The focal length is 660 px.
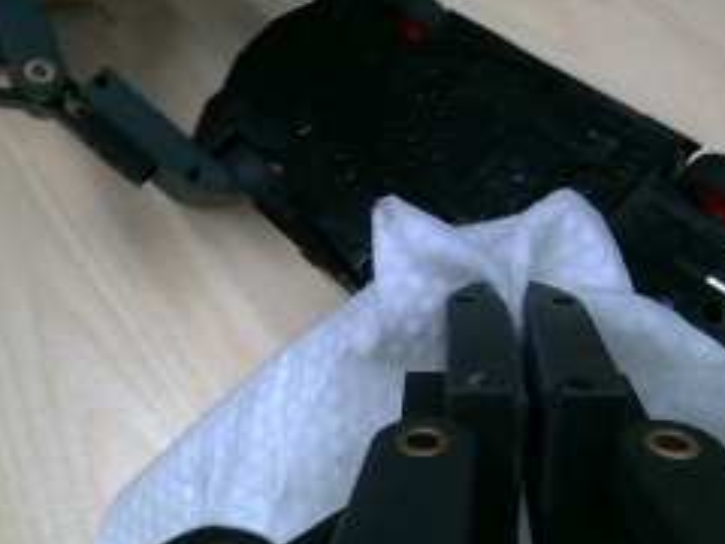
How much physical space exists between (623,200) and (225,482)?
9.0 cm

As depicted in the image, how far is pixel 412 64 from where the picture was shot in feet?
0.511

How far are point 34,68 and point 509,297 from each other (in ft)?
0.381

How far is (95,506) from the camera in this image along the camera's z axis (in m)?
0.149

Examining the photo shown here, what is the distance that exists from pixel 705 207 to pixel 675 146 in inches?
0.61

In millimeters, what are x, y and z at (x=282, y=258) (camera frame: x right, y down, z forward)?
(-20, -3, 174)

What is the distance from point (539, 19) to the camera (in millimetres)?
205

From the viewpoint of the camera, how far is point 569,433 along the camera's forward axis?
0.067m

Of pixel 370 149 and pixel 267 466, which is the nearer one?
pixel 267 466

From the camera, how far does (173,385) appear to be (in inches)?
6.31

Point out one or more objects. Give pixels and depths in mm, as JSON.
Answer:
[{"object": "bunched white wipe", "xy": [303, 424], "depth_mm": 97}]

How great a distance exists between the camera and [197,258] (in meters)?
0.179

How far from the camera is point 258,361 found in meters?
0.160

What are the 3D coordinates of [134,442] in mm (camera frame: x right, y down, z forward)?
(-51, 39, 154)

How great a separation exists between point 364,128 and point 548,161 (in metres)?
0.043

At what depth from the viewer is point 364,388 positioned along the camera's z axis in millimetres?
94

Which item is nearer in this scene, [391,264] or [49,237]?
[391,264]
